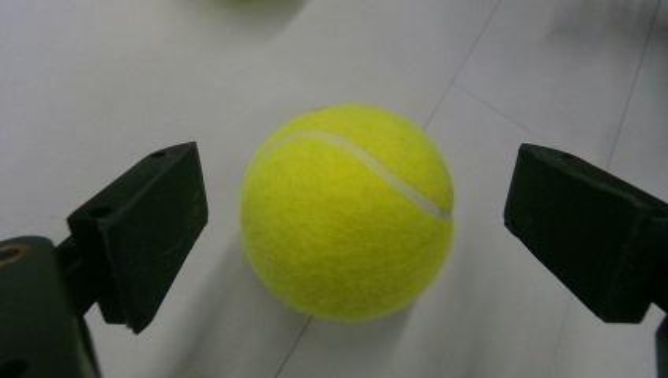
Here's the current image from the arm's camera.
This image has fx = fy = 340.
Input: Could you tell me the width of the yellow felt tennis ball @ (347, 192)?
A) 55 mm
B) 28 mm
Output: A)
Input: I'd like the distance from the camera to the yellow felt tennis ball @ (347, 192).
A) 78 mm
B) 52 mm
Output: A)
